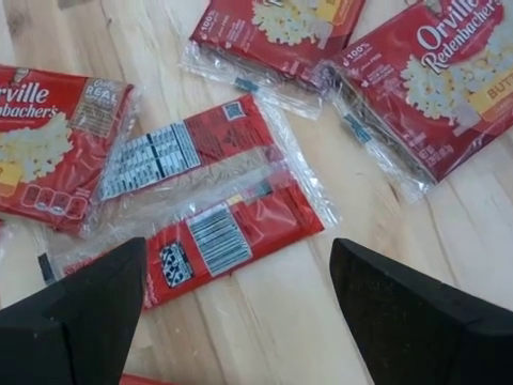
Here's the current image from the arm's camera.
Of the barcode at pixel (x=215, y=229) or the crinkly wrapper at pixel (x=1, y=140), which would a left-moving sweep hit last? the crinkly wrapper
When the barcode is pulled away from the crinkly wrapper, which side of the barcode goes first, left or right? right
